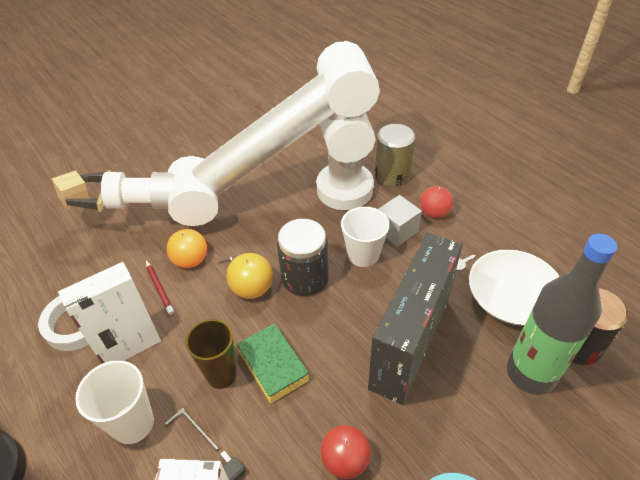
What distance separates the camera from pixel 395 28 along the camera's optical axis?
5.142 feet

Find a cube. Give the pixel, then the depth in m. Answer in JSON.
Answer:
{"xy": [70, 187], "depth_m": 0.949}

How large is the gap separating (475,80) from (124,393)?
1.099 meters

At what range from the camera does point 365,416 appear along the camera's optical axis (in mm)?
795

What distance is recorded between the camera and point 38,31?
63.53 inches

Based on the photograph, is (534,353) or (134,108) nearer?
(534,353)

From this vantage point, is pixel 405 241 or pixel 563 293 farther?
pixel 405 241

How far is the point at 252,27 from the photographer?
5.231 feet

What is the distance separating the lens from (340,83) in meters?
0.869

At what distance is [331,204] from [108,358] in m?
0.493

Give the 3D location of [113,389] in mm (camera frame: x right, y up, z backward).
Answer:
(-297, -215, -776)

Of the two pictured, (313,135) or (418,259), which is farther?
(313,135)

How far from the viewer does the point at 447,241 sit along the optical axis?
817 mm

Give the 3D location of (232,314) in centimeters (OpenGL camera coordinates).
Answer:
(-14.9, -12.7, -92.1)

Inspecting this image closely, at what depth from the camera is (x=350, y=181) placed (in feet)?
3.453

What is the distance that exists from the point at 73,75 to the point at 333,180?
84.9 cm

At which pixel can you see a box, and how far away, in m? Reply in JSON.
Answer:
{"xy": [412, 318], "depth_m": 0.728}

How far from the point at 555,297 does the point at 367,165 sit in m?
0.578

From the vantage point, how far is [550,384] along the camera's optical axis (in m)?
0.788
